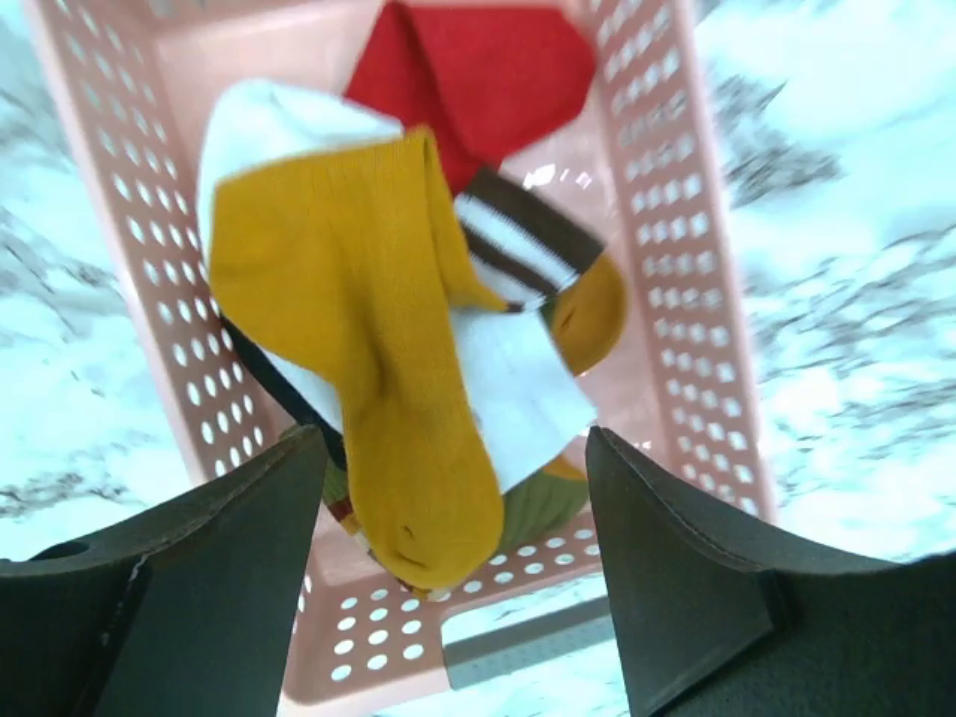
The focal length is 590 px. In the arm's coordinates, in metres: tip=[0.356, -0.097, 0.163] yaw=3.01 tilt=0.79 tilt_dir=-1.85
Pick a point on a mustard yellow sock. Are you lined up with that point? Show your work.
Mustard yellow sock: at (339, 265)
Going straight down, the gripper lands at: (438, 401)
Error right in the image ≈ -0.034 m
Error up in the image ≈ 0.049 m
Image right, in the arm's axes = (cos(yaw), sin(yaw)) = (cos(3.01), sin(3.01)) = (-0.991, 0.131)
Image up, in the arm's axes = (-sin(yaw), cos(yaw)) = (-0.131, -0.991)
Move = error right × image right + error up × image up = -0.034 × (-0.991, 0.131) + 0.049 × (-0.131, -0.991) = (0.027, -0.053) m
Target = tip + move = (0.356, -0.097) + (0.027, -0.053) = (0.383, -0.150) m
Distance to move = √(0.027² + (-0.053)²) = 0.059 m
Lined up (within 0.02 m)? 0.059 ≥ 0.02, so no
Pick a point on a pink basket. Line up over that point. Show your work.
Pink basket: at (138, 67)
Going straight down, the gripper lands at: (438, 401)
Error right in the image ≈ -0.116 m
Error up in the image ≈ 0.130 m
Image right, in the arm's axes = (cos(yaw), sin(yaw)) = (cos(3.01), sin(3.01)) = (-0.991, 0.131)
Image up, in the arm's axes = (-sin(yaw), cos(yaw)) = (-0.131, -0.991)
Move = error right × image right + error up × image up = -0.116 × (-0.991, 0.131) + 0.130 × (-0.131, -0.991) = (0.098, -0.144) m
Target = tip + move = (0.356, -0.097) + (0.098, -0.144) = (0.454, -0.241) m
Distance to move = √(0.098² + (-0.144)²) = 0.174 m
Lined up before moving (within 0.02 m)? 0.174 ≥ 0.02, so no
